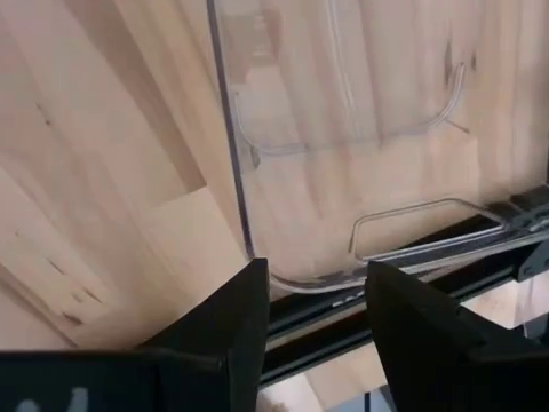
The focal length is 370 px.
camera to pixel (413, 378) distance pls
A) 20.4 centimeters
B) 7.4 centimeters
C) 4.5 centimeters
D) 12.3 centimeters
B
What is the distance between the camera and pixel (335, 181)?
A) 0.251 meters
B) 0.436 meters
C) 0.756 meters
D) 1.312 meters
A
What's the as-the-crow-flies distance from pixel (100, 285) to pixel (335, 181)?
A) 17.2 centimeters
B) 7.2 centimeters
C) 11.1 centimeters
A
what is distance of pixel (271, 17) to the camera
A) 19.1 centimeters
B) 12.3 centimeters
A
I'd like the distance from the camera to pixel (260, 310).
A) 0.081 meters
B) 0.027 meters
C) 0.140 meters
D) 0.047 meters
A
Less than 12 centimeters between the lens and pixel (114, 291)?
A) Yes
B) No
B
